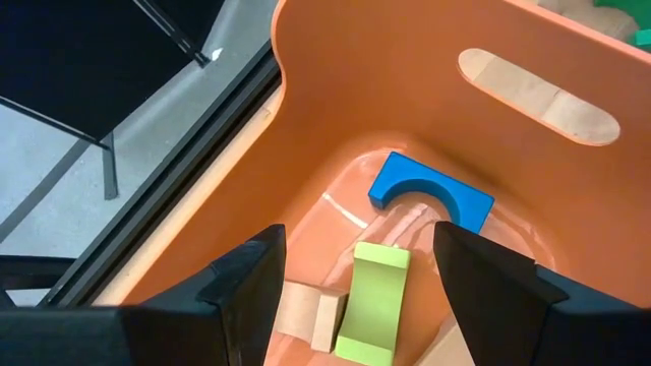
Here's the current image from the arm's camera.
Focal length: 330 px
further back: pixel (324, 328) or pixel (213, 322):
Pixel (324, 328)
d(pixel (571, 294), pixel (89, 257)):
275 mm
pixel (301, 288) depth value:
183 mm
pixel (449, 138) depth estimate:
180 mm
depth at pixel (89, 257):
231 mm
